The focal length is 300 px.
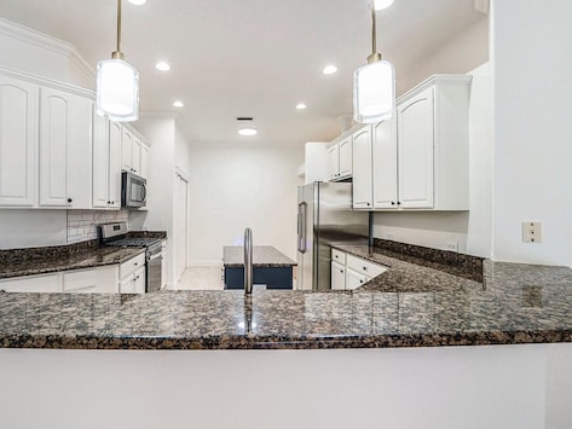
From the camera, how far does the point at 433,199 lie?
2383mm

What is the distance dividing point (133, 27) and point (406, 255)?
10.2 feet

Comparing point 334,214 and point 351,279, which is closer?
point 351,279

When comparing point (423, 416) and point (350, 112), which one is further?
point (350, 112)

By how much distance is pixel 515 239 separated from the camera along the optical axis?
1728mm

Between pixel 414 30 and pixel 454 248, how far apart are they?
1.77 m

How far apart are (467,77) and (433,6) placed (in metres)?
0.56

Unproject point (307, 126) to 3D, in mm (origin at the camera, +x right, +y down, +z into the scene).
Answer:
(341, -1522, 5162)

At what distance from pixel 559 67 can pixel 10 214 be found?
359cm

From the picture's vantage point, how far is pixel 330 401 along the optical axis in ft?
2.72

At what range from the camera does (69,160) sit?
7.49 ft

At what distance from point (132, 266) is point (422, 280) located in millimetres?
2502

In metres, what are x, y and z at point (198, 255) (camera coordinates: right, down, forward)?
(-1.89, 0.88, 6.21)

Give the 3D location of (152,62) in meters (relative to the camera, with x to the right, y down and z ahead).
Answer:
(-1.30, -1.48, 2.76)

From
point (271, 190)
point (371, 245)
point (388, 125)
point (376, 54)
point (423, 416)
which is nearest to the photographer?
point (423, 416)

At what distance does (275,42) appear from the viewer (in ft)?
8.34

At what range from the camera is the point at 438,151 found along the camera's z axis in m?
2.35

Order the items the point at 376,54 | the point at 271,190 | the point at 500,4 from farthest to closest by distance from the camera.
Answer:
the point at 271,190
the point at 500,4
the point at 376,54

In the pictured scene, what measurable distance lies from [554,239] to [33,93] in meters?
3.42

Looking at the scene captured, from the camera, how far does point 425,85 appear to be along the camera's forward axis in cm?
242

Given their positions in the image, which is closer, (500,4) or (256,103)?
(500,4)

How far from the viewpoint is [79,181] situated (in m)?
2.37

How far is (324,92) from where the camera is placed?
12.1 feet
